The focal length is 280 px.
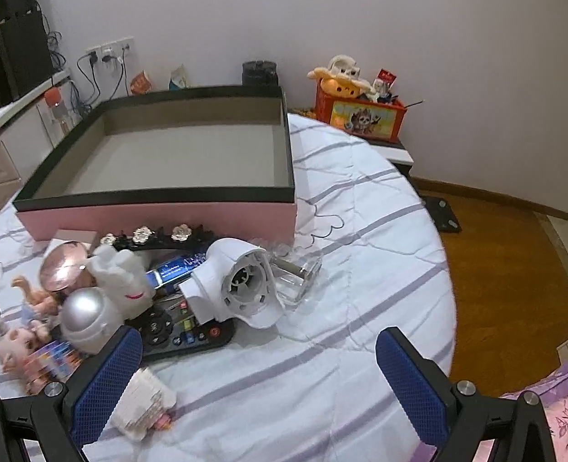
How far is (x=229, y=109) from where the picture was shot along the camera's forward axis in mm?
369

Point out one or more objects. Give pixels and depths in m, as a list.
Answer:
- pink tray (153, 216): 0.207 m
- black remote (181, 334): 0.167 m

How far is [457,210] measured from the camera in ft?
4.716

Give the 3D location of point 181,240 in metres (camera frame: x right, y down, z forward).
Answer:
(-0.077, 0.007, 0.203)

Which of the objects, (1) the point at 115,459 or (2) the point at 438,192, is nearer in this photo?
(1) the point at 115,459

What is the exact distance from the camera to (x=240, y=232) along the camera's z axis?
0.226m

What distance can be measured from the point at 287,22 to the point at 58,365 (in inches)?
47.07

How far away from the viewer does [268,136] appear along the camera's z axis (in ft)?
1.160

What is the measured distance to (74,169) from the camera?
285 millimetres

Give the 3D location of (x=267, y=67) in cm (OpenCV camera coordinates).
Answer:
(-4.7, -61.3, 92.4)

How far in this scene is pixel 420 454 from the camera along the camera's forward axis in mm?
128

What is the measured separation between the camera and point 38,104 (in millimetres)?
716

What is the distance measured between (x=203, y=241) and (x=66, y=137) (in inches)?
9.88

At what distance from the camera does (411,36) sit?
894mm

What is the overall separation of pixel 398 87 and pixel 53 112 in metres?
1.455

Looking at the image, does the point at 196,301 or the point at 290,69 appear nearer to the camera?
the point at 196,301

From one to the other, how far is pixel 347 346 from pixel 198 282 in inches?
4.25
